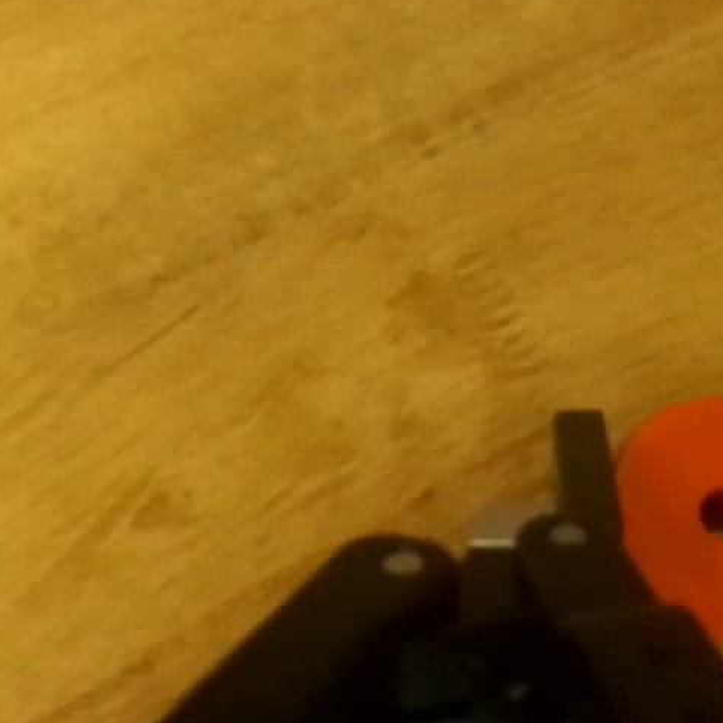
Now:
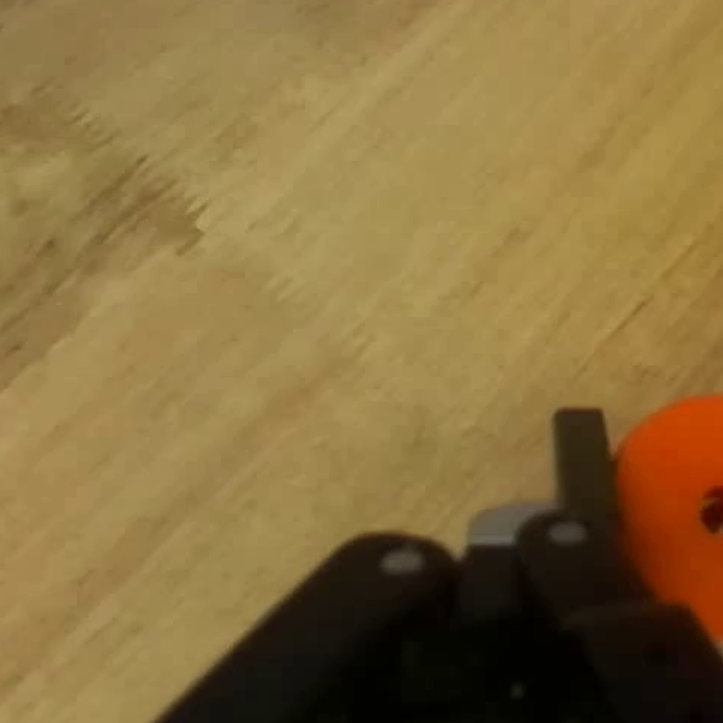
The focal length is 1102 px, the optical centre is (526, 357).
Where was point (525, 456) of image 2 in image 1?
out of view
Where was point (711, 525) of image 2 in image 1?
moved
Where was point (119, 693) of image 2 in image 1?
out of view
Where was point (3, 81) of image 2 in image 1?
[424, 233]
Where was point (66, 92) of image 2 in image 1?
[498, 278]
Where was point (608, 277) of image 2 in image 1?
out of view
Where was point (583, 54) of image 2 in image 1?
out of view
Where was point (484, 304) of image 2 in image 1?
out of view
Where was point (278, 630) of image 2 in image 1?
on the gripper
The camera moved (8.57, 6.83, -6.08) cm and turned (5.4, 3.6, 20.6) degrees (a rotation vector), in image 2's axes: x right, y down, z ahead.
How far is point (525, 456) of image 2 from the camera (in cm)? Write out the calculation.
In image 1: out of view, so can't triangulate
Depth ≈ 21.1 cm
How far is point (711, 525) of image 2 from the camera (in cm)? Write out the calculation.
In image 1: it moved, so can't triangulate
Depth ≈ 17.3 cm
